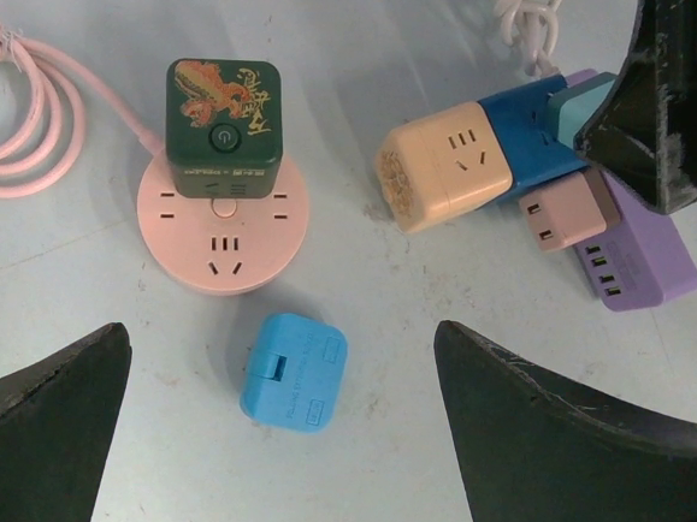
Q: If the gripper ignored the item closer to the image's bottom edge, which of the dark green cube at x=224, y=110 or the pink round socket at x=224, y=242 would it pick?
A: The dark green cube.
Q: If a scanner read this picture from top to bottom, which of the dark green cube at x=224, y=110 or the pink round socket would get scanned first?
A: The dark green cube.
